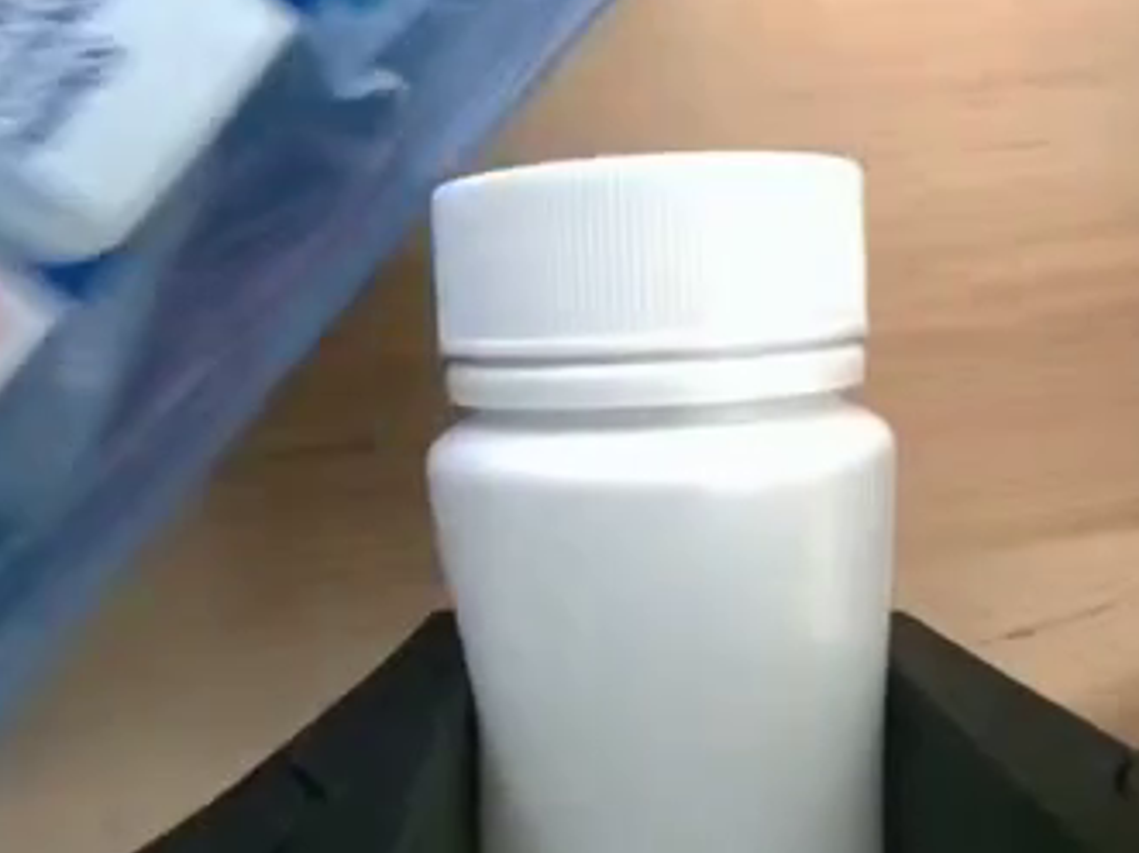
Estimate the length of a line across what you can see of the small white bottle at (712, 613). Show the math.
Actual span ≈ 3.5 cm
Edge pixels: (455, 613), (889, 613)
Span in the image = 889 − 455 = 434 px
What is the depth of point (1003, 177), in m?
0.14
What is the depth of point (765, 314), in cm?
8.1
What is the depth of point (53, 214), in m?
0.08
